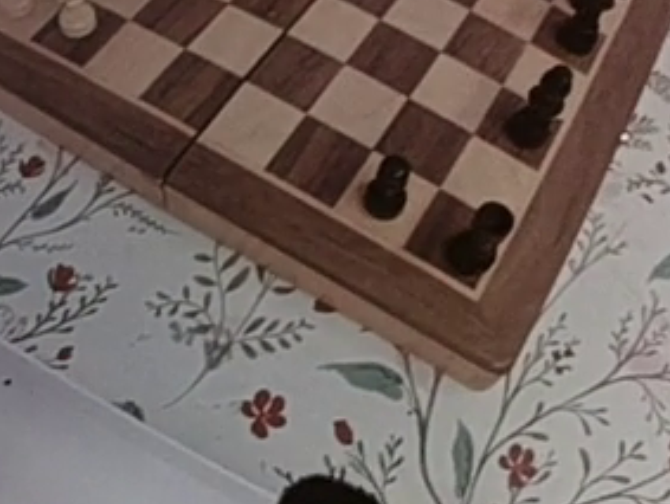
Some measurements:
Input: Tell me the distance from the camera to the spot at (x=121, y=379).
Output: ~284 mm
Input: Tell me how far into the scene the spot at (x=53, y=408) sits, measured from the camera.
Output: ~275 mm
Input: Depth estimate for the spot at (x=422, y=287), please.
Output: ~286 mm
Input: depth from camera for the spot at (x=623, y=495)
Output: ~286 mm
Input: Give me the direct distance from the spot at (x=422, y=287) to the spot at (x=353, y=57).
Output: ~103 mm
Input: Please verify whether the lens is less than 200 mm from the spot at (x=406, y=441). Write 1 for yes and 0 for no.
Output: 0
Input: In this picture, how far from the camera is the spot at (x=353, y=57)?
Output: ~326 mm
Input: Estimate how far from the lens the spot at (x=93, y=166) is.
Output: ~319 mm
